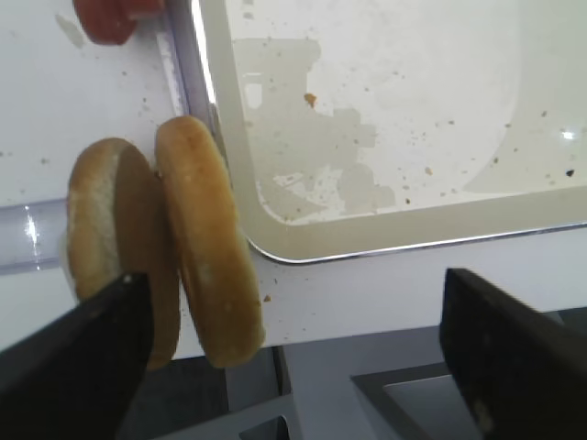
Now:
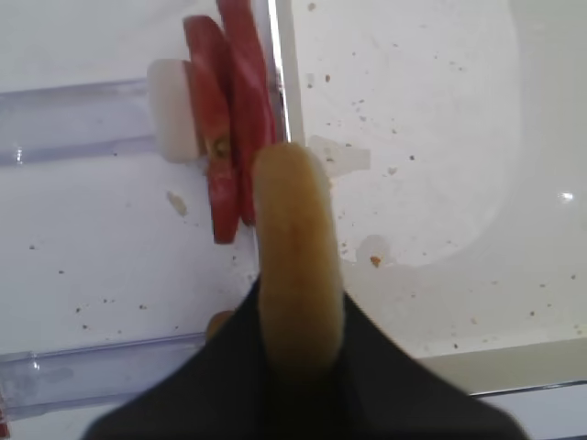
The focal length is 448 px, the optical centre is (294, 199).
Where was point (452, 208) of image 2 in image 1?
[398, 28]
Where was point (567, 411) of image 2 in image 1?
[541, 279]
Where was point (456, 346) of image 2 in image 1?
[408, 201]
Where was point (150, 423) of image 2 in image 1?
on the gripper
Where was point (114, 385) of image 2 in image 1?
[25, 256]
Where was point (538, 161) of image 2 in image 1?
out of view
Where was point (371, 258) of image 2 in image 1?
[306, 96]
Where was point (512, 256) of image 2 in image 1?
[471, 87]
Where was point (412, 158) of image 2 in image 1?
out of view
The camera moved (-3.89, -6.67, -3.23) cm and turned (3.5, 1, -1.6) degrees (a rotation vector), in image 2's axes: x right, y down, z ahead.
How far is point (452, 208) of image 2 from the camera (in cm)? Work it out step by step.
Same point in image 1: (398, 28)
Lens distortion: small
Without the rotation = (398, 28) rotated by (-3.5, -1, 1.6) degrees = (392, 62)
Shift in y = 62 − 208 = -146 px
Pixels from centre = 62 − 199 = -137 px
Depth = (focal length × move down − pixels from centre × move ahead) ÷ shift = (448 × (-6.67) − (-137) × (-3.23)) ÷ (-146) = (-2988.16 − 442.51) ÷ (-146) = -3430.67 ÷ (-146) = 23.5 cm
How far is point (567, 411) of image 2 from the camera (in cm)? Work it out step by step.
Same point in image 1: (541, 279)
Lens distortion: small
Without the rotation = (541, 279) rotated by (-3.5, -1, 1.6) degrees = (531, 314)
Shift in y = 314 − 411 = -97 px
Pixels from centre = 314 − 199 = 115 px
Depth = (focal length × move down − pixels from centre × move ahead) ÷ shift = (448 × (-6.67) − 115 × (-3.23)) ÷ (-97) = (-2988.16 − (-371.45)) ÷ (-97) = -2616.71 ÷ (-97) = 27.0 cm
